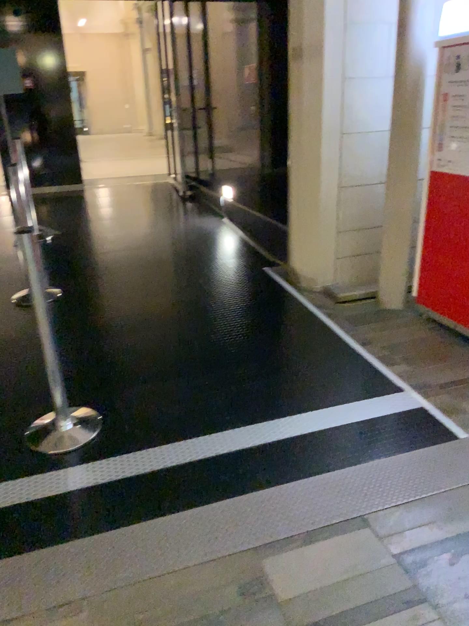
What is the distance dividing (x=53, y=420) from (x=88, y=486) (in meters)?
0.50

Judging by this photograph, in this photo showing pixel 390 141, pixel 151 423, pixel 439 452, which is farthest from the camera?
pixel 390 141

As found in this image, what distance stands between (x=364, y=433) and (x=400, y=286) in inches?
74.9

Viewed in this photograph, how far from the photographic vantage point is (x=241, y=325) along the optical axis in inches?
138

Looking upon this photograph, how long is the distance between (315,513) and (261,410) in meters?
0.71

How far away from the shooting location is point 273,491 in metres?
2.15

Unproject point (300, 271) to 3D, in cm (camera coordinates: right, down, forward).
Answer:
(58, -30, 447)

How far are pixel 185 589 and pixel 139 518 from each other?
0.38 meters

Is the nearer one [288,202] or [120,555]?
[120,555]

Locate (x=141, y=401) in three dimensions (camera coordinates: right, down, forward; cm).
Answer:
(-49, 51, 277)

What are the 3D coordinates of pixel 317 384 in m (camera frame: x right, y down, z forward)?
(0.47, 0.43, 2.88)

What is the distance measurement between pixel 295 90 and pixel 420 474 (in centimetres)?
303

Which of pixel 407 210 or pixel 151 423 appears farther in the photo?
pixel 407 210

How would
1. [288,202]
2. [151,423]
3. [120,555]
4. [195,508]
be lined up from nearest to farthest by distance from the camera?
[120,555] < [195,508] < [151,423] < [288,202]

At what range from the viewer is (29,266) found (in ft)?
7.31

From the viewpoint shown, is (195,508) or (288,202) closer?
(195,508)

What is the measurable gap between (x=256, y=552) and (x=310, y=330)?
1764 millimetres

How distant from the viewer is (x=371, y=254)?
4.47 m

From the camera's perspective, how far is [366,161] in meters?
4.17

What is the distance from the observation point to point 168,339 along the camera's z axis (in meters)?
3.37

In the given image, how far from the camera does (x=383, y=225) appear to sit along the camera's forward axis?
14.1 ft

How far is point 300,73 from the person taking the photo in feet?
13.0

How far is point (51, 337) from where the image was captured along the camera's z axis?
238 centimetres
